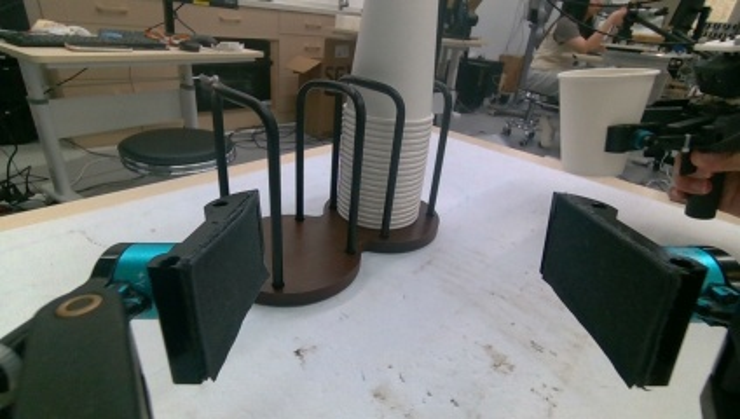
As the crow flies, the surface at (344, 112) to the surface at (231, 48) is 148.0cm.
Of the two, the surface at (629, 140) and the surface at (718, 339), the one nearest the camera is the surface at (718, 339).
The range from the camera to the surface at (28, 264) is 26.0cm.
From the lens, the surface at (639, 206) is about 46.4cm away.
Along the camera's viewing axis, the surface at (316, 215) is 36.0cm out.
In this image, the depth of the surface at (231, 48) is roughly 154.9cm.
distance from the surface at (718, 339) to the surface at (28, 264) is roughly 47.7cm
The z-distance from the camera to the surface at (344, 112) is 30.6cm.
